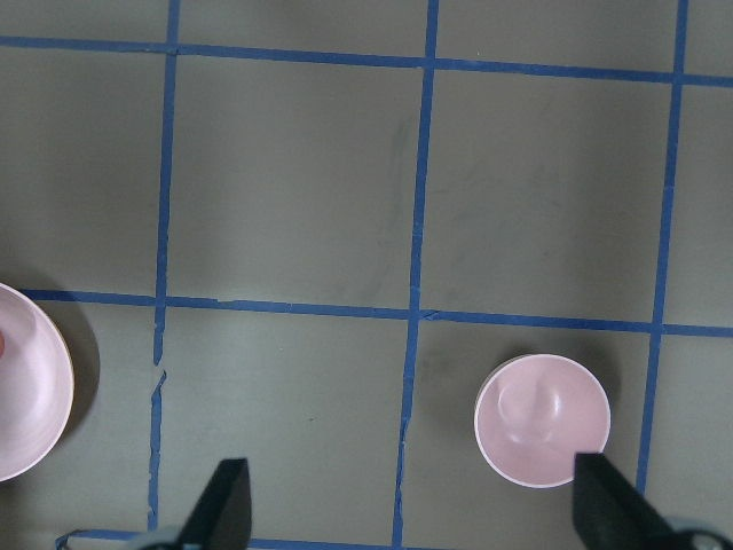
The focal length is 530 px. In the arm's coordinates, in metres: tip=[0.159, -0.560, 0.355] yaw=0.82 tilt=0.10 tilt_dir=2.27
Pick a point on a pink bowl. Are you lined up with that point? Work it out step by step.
Pink bowl: at (543, 411)
Where the gripper would land: (380, 336)
Gap right in the picture: about 0.156 m
Gap up in the picture: about -0.078 m
Picture right, in the arm's axes = (cos(yaw), sin(yaw)) = (cos(0.82), sin(0.82)) = (0.682, 0.731)
Picture up, in the arm's axes = (-sin(yaw), cos(yaw)) = (-0.731, 0.682)
Move = gap right * picture right + gap up * picture up = 0.156 * (0.682, 0.731) + (-0.078) * (-0.731, 0.682) = (0.163, 0.061) m
Target = tip + move = (0.159, -0.560) + (0.163, 0.061) = (0.322, -0.499) m
Length of the move = sqrt(0.163^2 + 0.061^2) = 0.174 m
Lined up (within 0.02 m)? 0.174 >= 0.02, so no
